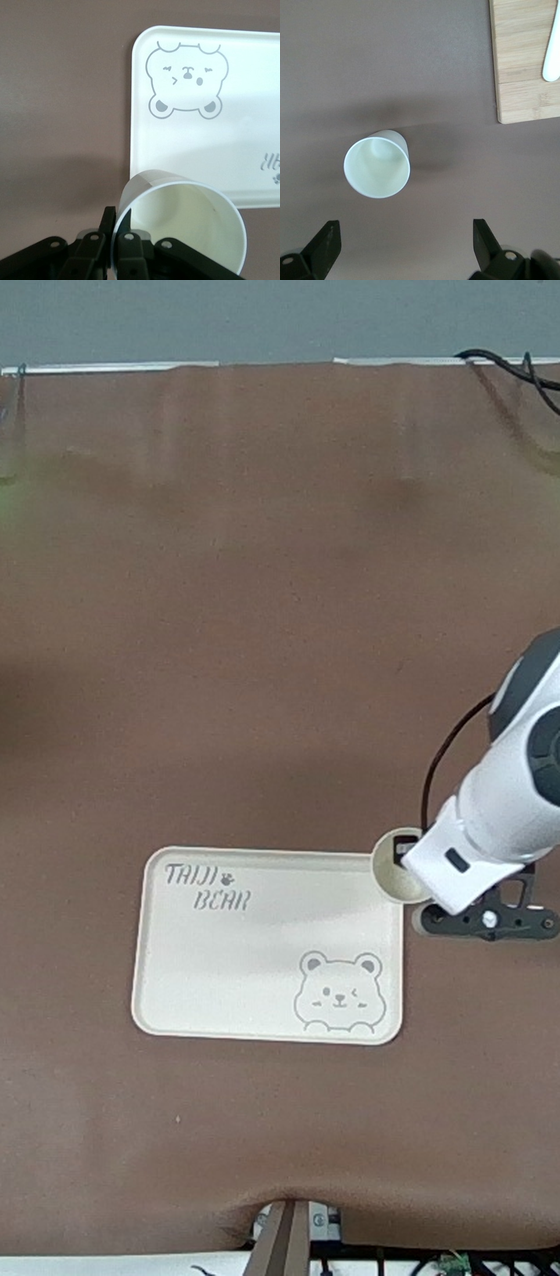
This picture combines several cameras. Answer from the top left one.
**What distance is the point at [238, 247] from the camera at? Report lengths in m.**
Roughly 0.149m

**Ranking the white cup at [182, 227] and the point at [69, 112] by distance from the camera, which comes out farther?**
The point at [69, 112]

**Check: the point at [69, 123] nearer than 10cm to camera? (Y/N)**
N

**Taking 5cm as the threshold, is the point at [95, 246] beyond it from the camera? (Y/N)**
Y

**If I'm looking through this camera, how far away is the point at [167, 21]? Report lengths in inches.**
Roughly 10.5in

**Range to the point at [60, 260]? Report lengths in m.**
Roughly 0.106m

